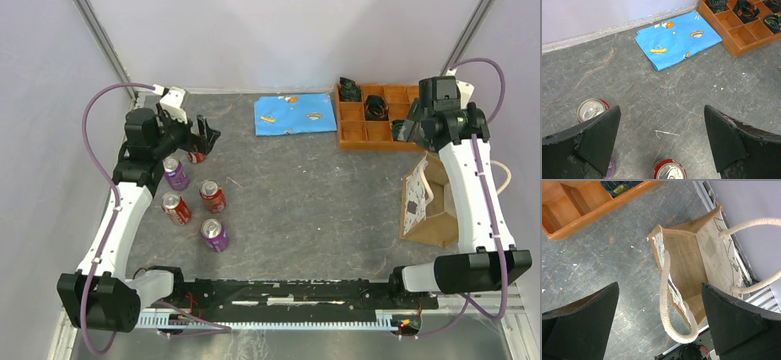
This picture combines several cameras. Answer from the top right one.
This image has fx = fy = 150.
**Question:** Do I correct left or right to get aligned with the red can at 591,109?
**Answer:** left

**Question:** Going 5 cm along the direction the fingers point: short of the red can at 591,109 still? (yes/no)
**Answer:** Yes

